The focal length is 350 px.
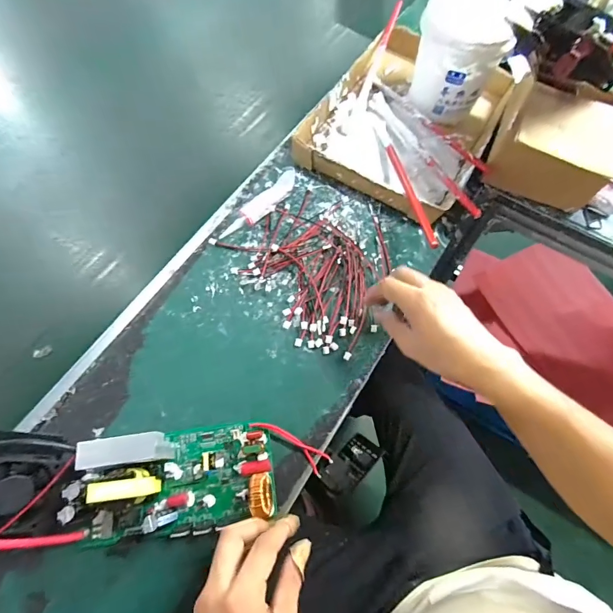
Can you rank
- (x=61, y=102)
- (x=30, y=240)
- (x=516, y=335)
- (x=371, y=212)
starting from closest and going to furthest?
(x=371, y=212), (x=516, y=335), (x=30, y=240), (x=61, y=102)

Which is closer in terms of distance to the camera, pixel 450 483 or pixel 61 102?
pixel 450 483

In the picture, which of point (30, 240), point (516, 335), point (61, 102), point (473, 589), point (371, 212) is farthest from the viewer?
point (61, 102)

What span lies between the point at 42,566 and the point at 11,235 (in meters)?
1.29

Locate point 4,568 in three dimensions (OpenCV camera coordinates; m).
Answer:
(-0.284, 0.248, 0.327)

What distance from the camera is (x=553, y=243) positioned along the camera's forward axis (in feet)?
1.74

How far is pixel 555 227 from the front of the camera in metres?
0.50

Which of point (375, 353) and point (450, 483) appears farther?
point (450, 483)

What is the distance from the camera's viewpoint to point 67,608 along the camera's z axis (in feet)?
1.09

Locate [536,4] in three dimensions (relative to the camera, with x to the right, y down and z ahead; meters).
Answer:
(0.287, -0.373, 0.453)

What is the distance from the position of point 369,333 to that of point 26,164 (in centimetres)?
145.2

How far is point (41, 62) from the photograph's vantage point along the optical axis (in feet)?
4.34

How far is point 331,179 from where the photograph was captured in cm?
52.3

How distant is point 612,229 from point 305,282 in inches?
17.09

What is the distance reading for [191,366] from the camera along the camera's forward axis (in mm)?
402

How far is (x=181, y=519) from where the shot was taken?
33.8cm

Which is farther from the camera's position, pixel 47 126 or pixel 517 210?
pixel 47 126

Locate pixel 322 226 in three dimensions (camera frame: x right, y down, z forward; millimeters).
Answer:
(21, -104, 473)

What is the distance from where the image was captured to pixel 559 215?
0.51 metres

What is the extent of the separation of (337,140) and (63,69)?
4.602 feet

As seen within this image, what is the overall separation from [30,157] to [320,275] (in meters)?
1.39

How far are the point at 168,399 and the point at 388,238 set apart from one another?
339 millimetres

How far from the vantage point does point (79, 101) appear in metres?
1.48
